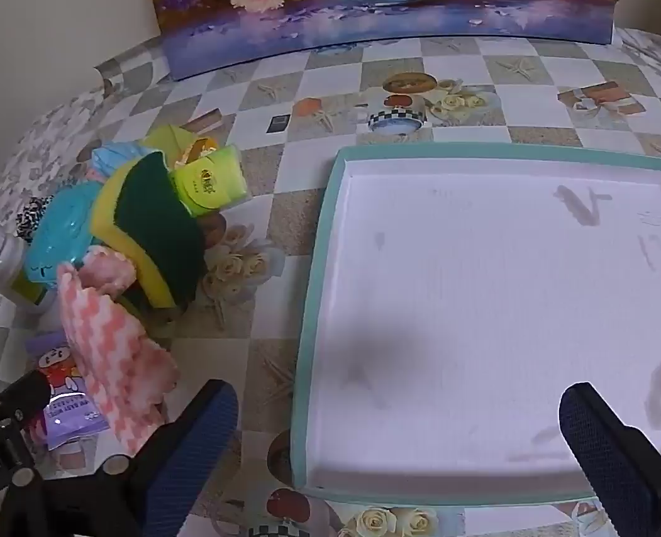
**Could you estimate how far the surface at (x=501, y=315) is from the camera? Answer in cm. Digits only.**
22

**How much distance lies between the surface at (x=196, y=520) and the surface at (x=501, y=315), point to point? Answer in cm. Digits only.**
23

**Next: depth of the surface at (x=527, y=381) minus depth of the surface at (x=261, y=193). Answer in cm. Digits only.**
-12

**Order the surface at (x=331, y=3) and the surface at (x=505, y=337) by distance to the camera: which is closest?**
surface at (x=505, y=337)

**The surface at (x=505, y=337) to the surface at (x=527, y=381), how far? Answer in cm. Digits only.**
3

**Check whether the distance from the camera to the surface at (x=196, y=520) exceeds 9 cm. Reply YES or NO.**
YES.

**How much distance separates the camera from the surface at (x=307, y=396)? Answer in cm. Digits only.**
21

